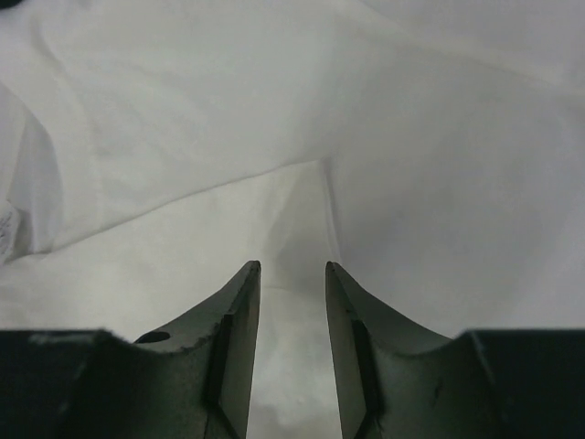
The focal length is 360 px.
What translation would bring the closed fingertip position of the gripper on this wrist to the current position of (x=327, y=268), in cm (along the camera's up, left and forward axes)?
(0.0, -1.5, 0.4)

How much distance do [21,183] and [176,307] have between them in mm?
117

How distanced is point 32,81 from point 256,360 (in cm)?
18.8

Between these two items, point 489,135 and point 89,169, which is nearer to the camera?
point 489,135

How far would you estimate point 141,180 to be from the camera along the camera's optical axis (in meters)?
0.180

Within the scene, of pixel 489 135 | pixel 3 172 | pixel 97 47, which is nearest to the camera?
pixel 489 135

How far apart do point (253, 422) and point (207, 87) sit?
0.550 ft

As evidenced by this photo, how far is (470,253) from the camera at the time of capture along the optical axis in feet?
0.476

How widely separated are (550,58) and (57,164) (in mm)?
233

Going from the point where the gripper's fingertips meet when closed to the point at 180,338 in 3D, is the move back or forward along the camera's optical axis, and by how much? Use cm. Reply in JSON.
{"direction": "back", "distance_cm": 7.7}

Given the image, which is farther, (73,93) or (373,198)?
(73,93)

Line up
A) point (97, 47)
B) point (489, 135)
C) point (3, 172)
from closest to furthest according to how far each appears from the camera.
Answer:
point (489, 135), point (97, 47), point (3, 172)

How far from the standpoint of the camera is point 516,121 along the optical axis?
0.440 ft

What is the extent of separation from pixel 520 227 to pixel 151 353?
143 millimetres

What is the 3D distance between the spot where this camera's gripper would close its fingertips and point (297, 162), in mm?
47

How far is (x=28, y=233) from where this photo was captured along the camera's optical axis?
205 millimetres

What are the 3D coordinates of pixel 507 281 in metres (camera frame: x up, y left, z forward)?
(-0.023, -0.085, 0.143)

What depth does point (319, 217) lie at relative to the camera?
159 millimetres

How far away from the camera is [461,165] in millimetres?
141

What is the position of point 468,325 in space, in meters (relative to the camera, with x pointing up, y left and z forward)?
(-0.043, -0.072, 0.149)

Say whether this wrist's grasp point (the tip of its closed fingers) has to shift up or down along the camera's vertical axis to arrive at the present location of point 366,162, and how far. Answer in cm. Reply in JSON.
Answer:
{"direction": "up", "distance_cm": 4.5}

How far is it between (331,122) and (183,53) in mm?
77

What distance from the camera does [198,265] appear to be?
0.178 metres

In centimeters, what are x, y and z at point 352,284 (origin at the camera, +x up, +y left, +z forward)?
(-2.0, -1.8, 11.5)

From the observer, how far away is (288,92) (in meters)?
0.155

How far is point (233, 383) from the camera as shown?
8.7 centimetres

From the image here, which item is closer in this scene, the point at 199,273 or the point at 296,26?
the point at 296,26
